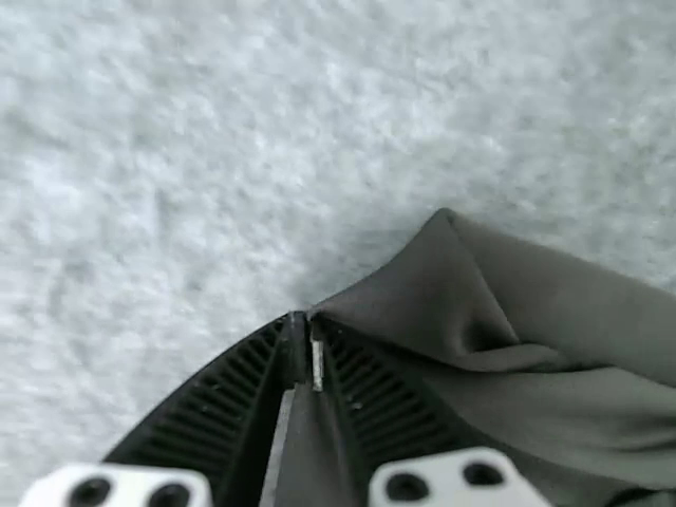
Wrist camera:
<question>How far does the camera sit from the surface at (442, 38)?</question>
<answer>4.0 inches, roughly.</answer>
<question>Need depth of the surface at (358, 172) from the camera.</question>
<answer>About 4.4 inches from the camera.</answer>
<question>From this vantage point, how far off is the surface at (300, 326)?</question>
<answer>Approximately 4.8 inches.</answer>
<question>What's the range from the camera to the surface at (400, 63)?</question>
<answer>Somewhere near 4.0 inches.</answer>
<question>is the surface at (621, 26) closer than 9 inches to the camera</question>
<answer>Yes</answer>
<question>I'd like the distance from the camera to the surface at (195, 66).</question>
<answer>Approximately 4.0 inches.</answer>
